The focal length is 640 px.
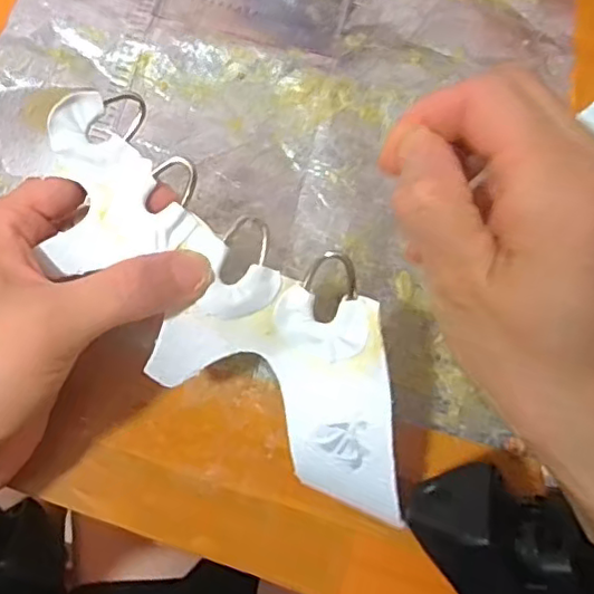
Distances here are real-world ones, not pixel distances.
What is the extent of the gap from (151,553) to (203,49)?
0.32 m

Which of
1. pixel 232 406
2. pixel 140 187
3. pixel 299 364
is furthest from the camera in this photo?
pixel 232 406

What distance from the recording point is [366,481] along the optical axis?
253mm

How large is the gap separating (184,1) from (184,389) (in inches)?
7.83

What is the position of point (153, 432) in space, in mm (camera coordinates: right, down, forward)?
(-61, 56, 271)

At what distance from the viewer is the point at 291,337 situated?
24.3cm

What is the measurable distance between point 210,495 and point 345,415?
2.79 inches

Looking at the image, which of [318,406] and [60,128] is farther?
[318,406]

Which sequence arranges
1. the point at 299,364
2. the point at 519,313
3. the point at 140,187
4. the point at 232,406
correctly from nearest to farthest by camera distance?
1. the point at 519,313
2. the point at 140,187
3. the point at 299,364
4. the point at 232,406

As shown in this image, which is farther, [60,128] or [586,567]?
[586,567]

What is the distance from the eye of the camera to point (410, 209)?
201mm

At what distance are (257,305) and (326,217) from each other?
0.285 ft

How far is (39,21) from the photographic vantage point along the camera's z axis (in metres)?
0.29

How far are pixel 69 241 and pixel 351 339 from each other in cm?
10.8

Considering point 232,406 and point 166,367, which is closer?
point 166,367

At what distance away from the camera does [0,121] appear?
196 mm

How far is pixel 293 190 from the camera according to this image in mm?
308

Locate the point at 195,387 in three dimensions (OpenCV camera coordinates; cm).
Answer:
(-4.5, 3.8, 27.7)

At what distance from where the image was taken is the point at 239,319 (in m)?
0.24

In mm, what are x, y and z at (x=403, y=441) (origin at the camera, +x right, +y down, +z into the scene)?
(41, 59, 296)

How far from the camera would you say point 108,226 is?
0.22m

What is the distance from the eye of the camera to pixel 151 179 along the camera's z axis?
0.22 metres

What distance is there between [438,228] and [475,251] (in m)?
0.01
